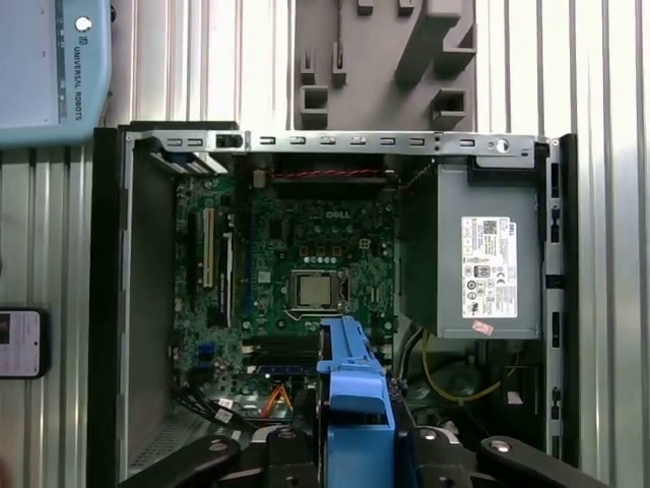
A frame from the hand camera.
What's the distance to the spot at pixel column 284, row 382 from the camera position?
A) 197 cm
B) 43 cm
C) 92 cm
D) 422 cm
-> B) 43 cm
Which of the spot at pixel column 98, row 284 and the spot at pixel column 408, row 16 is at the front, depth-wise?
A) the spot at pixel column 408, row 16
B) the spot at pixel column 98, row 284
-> B) the spot at pixel column 98, row 284
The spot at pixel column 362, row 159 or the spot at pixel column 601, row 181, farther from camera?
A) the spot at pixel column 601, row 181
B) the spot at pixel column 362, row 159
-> A) the spot at pixel column 601, row 181
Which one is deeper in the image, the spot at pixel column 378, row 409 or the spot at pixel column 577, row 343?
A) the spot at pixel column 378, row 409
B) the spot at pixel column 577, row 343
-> B) the spot at pixel column 577, row 343
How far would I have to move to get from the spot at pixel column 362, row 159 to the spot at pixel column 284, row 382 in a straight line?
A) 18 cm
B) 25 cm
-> B) 25 cm
